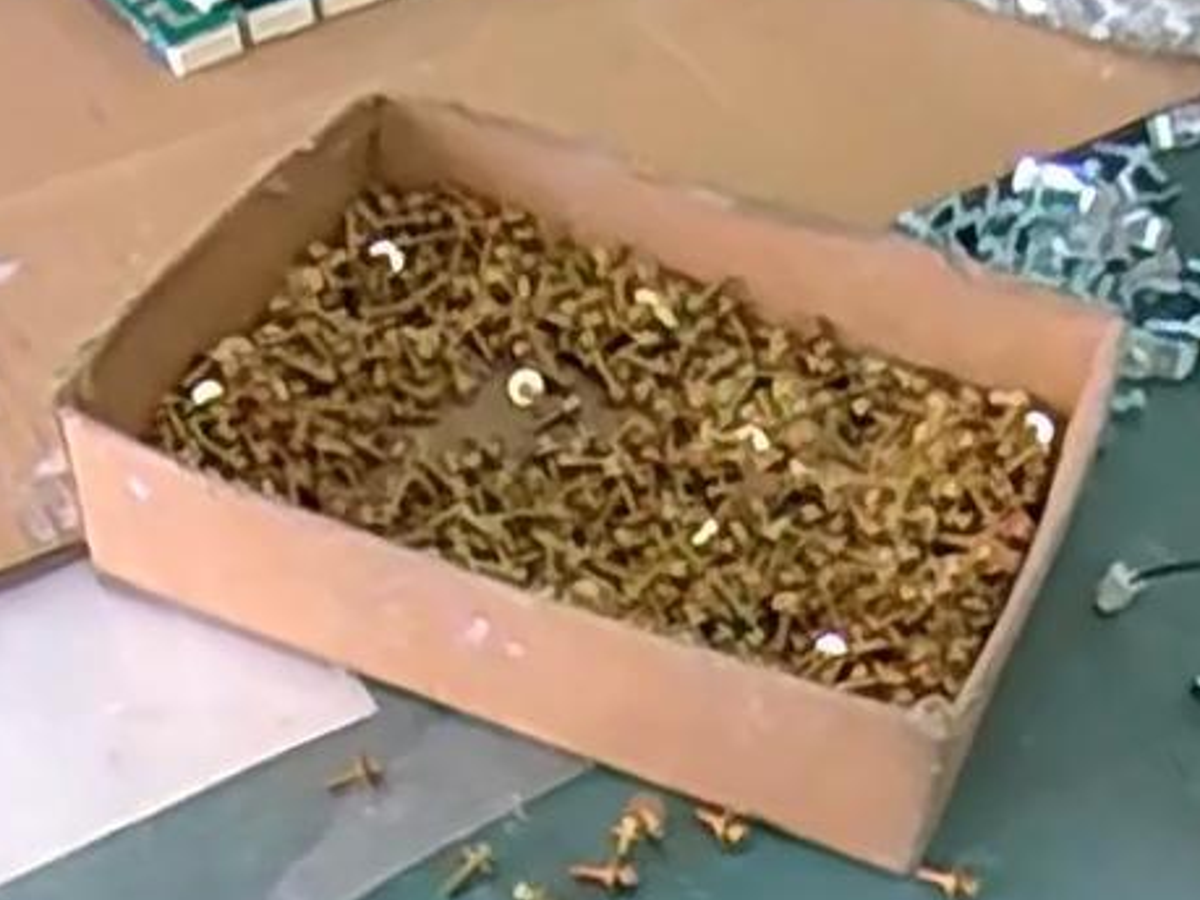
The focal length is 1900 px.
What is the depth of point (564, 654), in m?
0.421
